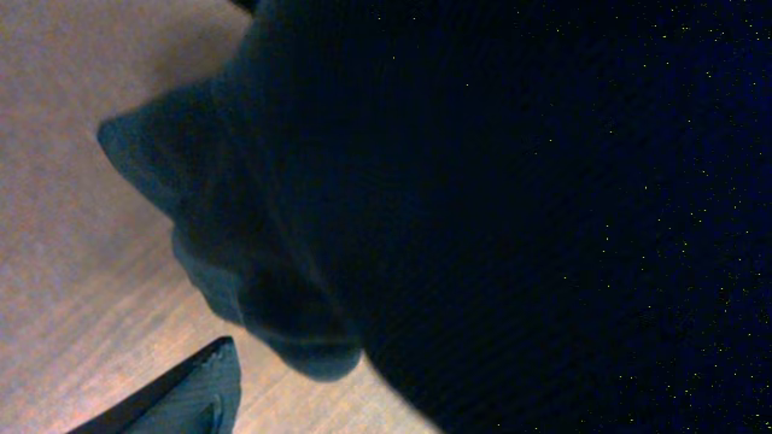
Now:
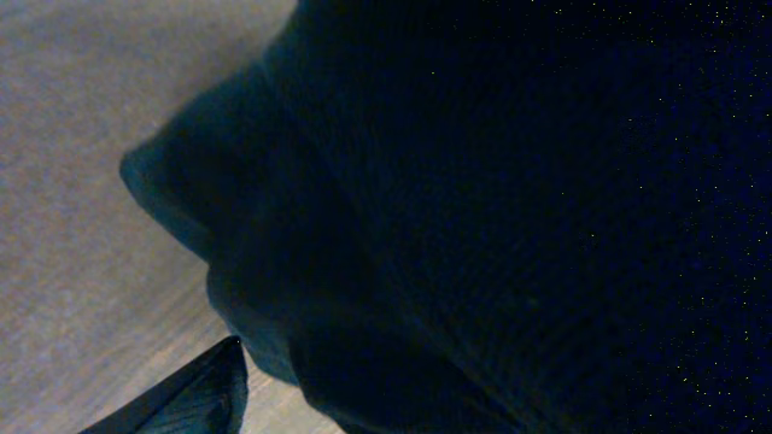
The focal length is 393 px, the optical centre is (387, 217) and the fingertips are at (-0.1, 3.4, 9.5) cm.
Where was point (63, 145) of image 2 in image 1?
[26, 111]
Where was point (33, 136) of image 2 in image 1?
out of view
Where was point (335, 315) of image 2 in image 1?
[268, 258]
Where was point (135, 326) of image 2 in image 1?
[104, 274]
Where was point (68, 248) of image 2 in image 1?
[37, 206]
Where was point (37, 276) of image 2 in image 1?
[10, 231]
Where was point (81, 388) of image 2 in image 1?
[56, 327]
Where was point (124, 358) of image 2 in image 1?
[95, 302]
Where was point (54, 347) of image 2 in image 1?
[30, 292]
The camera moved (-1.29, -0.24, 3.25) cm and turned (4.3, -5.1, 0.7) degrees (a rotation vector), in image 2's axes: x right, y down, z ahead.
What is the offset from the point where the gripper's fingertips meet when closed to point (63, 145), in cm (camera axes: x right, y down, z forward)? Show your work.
Match in image 1: (26, 111)
Lens distortion: small
Corrected for the turn = (26, 111) rotated by (-4.3, 5.1, -0.7) degrees = (90, 152)
Parallax in x = 90 - 63 = 27 px
Pixels from centre = 90 - 387 = -297 px
Depth = (focal length × move right - pixels from centre × move ahead) / parallax = (393 × (-1.29) - (-297) × 3.25) / 27 = (-506.97 - (-965.25)) / 27 = 458.28 / 27 = 17.0 cm
Right of the camera ≈ -14.2 cm
Down from the camera ≈ -3.2 cm
Offset = (right, down, depth) - fingertips = (-14.2, -3.2, 17.0) - (-0.1, 3.4, 9.5) = (-14.1, -6.6, 7.5) cm
Between the fingers? no
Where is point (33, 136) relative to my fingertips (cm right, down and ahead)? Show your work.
Match in image 1: out of view, so can't triangulate
Depth ≈ 16.5 cm
Right of the camera ≈ -15.1 cm
Down from the camera ≈ -3.4 cm
Offset = (right, down, depth) - fingertips = (-15.1, -3.4, 16.5) - (-0.1, 3.4, 9.5) = (-15.0, -6.8, 7.0) cm
Between the fingers? no
